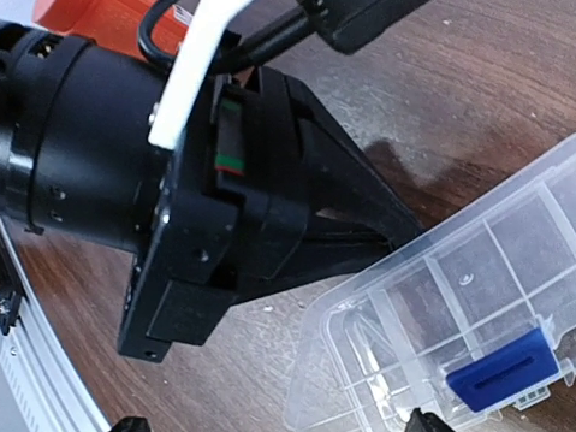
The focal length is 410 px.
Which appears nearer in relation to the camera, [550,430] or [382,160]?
[550,430]

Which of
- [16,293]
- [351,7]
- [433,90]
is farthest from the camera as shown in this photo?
[16,293]

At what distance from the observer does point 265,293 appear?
0.133 meters

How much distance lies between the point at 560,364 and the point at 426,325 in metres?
0.057

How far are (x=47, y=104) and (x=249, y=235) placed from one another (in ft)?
0.189

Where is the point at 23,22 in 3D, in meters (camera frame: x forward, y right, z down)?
(0.466, -0.386, -0.288)

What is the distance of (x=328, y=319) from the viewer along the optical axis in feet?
0.578

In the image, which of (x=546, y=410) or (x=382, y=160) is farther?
(x=382, y=160)

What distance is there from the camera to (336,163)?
0.355 ft

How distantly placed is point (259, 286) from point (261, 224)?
0.186ft

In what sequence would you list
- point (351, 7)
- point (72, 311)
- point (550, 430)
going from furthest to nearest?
point (72, 311), point (550, 430), point (351, 7)

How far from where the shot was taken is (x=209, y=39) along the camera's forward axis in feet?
0.236

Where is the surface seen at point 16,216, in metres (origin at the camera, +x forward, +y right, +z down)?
(0.092, -0.072, 0.000)

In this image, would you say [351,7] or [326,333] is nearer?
[351,7]

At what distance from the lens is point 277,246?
0.081 meters

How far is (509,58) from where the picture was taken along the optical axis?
14.9 cm

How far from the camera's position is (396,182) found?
0.169 meters

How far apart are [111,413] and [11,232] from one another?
27.2cm

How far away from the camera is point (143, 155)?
0.298 ft

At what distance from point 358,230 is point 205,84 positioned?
7.8 centimetres

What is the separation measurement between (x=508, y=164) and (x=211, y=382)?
0.180m

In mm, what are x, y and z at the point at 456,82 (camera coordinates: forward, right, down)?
(161, 73, -58)

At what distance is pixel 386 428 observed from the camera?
15.2 cm
